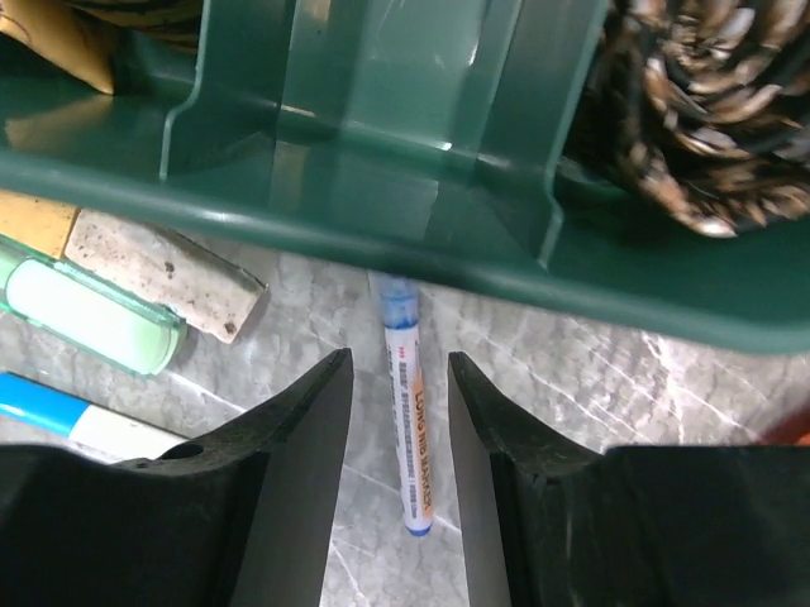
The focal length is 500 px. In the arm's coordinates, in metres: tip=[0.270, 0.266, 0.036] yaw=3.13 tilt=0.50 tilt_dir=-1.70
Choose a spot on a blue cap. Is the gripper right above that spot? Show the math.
Blue cap: pixel (399, 305)
Spot straight below the gripper: (395, 344)
Offset right in the image ≈ 0.001 m
Offset up in the image ≈ 0.013 m
Image right, in the arm's axes = (cos(yaw), sin(yaw)) = (cos(3.13), sin(3.13)) = (-1.000, 0.012)
Image up, in the arm's axes = (-sin(yaw), cos(yaw)) = (-0.012, -1.000)
Move = offset right × image right + offset up × image up = 0.001 × (-1.000, 0.012) + 0.013 × (-0.012, -1.000) = (-0.001, -0.013) m
Target = tip + move = (0.270, 0.266) + (-0.001, -0.013) = (0.269, 0.253) m
Distance to move = √((-0.001)² + (-0.013)²) = 0.013 m
Lined up (within 0.02 m)? 0.013 < 0.02, so yes
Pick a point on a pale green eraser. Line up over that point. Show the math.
Pale green eraser: pixel (89, 316)
Spot straight below the gripper: (395, 344)
Offset right in the image ≈ -0.093 m
Offset up in the image ≈ 0.013 m
Image right, in the arm's axes = (cos(yaw), sin(yaw)) = (cos(3.13), sin(3.13)) = (-1.000, 0.012)
Image up, in the arm's axes = (-sin(yaw), cos(yaw)) = (-0.012, -1.000)
Move = offset right × image right + offset up × image up = -0.093 × (-1.000, 0.012) + 0.013 × (-0.012, -1.000) = (0.093, -0.014) m
Target = tip + move = (0.270, 0.266) + (0.093, -0.014) = (0.363, 0.252) m
Distance to move = √(0.093² + (-0.014)²) = 0.094 m
Lined up to begin with (within 0.02 m)? 0.094 ≥ 0.02, so no
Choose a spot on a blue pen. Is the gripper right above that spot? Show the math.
Blue pen: pixel (51, 411)
Spot straight below the gripper: (395, 344)
Offset right in the image ≈ -0.118 m
Offset up in the image ≈ -0.023 m
Image right, in the arm's axes = (cos(yaw), sin(yaw)) = (cos(3.13), sin(3.13)) = (-1.000, 0.012)
Image up, in the arm's axes = (-sin(yaw), cos(yaw)) = (-0.012, -1.000)
Move = offset right × image right + offset up × image up = -0.118 × (-1.000, 0.012) + (-0.023) × (-0.012, -1.000) = (0.118, 0.022) m
Target = tip + move = (0.270, 0.266) + (0.118, 0.022) = (0.388, 0.288) m
Distance to move = √(0.118² + 0.022²) = 0.120 m
Lined up (within 0.02 m)? 0.120 ≥ 0.02, so no
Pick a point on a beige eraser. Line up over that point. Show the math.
Beige eraser: pixel (165, 272)
Spot straight below the gripper: (395, 344)
Offset right in the image ≈ -0.068 m
Offset up in the image ≈ 0.026 m
Image right, in the arm's axes = (cos(yaw), sin(yaw)) = (cos(3.13), sin(3.13)) = (-1.000, 0.012)
Image up, in the arm's axes = (-sin(yaw), cos(yaw)) = (-0.012, -1.000)
Move = offset right × image right + offset up × image up = -0.068 × (-1.000, 0.012) + 0.026 × (-0.012, -1.000) = (0.068, -0.027) m
Target = tip + move = (0.270, 0.266) + (0.068, -0.027) = (0.338, 0.239) m
Distance to move = √(0.068² + (-0.027)²) = 0.073 m
Lined up to begin with (within 0.02 m)? 0.073 ≥ 0.02, so no
